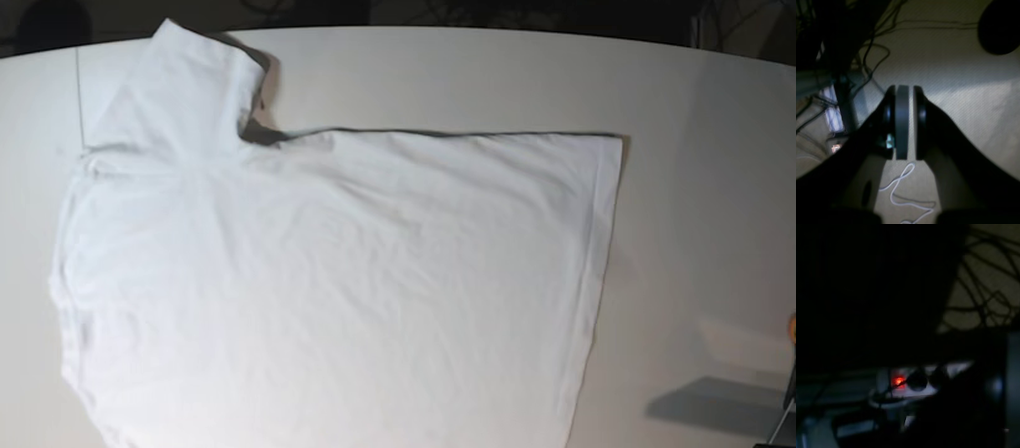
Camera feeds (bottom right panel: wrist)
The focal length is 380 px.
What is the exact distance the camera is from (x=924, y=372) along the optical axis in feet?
2.100

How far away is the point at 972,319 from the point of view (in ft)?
2.458

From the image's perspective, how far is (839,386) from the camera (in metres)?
0.749

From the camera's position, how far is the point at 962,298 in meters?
0.759

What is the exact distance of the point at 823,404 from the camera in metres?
0.778

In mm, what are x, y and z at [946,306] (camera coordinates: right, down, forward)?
(79, -59, 776)

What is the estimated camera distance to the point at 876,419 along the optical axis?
73.4 cm

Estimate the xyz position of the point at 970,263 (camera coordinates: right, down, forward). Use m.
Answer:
(0.123, -0.142, 0.756)

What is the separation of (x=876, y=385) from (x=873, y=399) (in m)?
0.039

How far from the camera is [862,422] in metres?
0.750

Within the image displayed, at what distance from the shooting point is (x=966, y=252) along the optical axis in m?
0.760

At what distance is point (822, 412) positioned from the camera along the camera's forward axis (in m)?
0.785

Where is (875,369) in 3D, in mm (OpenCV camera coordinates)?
(-51, 59, 696)
